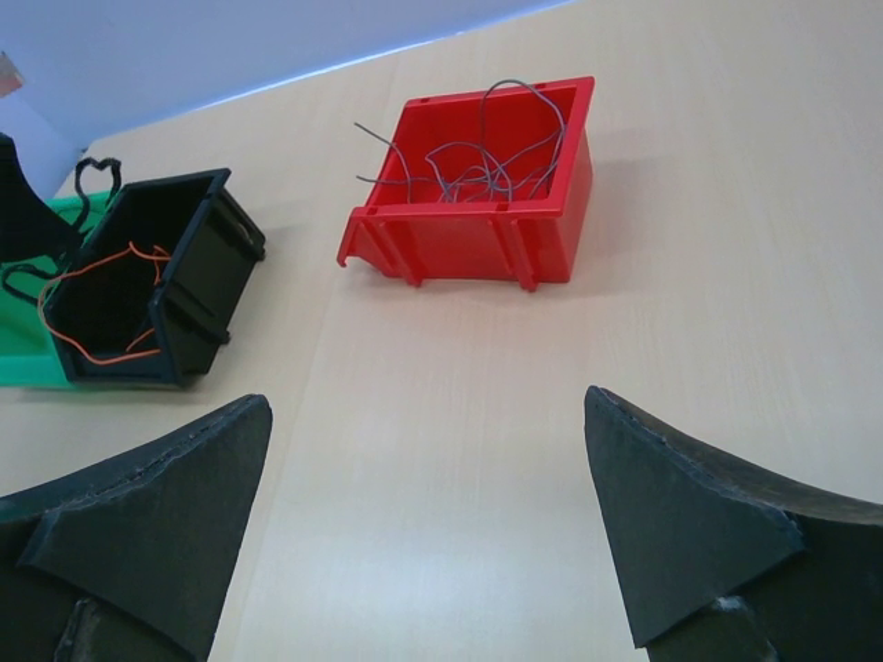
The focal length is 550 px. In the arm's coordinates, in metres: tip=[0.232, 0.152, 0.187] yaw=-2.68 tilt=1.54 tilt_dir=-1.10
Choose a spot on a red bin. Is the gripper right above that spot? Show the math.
Red bin: at (415, 235)
Where the gripper would land: (557, 563)
Offset right in the image ≈ -0.052 m
Offset up in the image ≈ 0.196 m
Image right, in the arm's axes = (cos(yaw), sin(yaw)) = (cos(-2.68), sin(-2.68)) = (-0.895, -0.445)
Image up, in the arm's axes = (-sin(yaw), cos(yaw)) = (0.445, -0.895)
Move = offset right × image right + offset up × image up = -0.052 × (-0.895, -0.445) + 0.196 × (0.445, -0.895) = (0.134, -0.152) m
Goal = tip + move = (0.232, 0.152) + (0.134, -0.152) = (0.366, 0.000) m
Distance to move = √(0.134² + (-0.152)²) = 0.203 m
Lined up (within 0.02 m)? 0.203 ≥ 0.02, so no
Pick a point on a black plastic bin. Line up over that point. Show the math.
Black plastic bin: at (188, 306)
Where the gripper would land: (557, 563)
Offset right in the image ≈ -0.239 m
Offset up in the image ≈ 0.193 m
Image right, in the arm's axes = (cos(yaw), sin(yaw)) = (cos(-2.68), sin(-2.68)) = (-0.895, -0.445)
Image up, in the arm's axes = (-sin(yaw), cos(yaw)) = (0.445, -0.895)
Move = offset right × image right + offset up × image up = -0.239 × (-0.895, -0.445) + 0.193 × (0.445, -0.895) = (0.300, -0.066) m
Goal = tip + move = (0.232, 0.152) + (0.300, -0.066) = (0.532, 0.086) m
Distance to move = √(0.300² + (-0.066)²) = 0.307 m
Lined up before moving (within 0.02 m)? 0.307 ≥ 0.02, so no
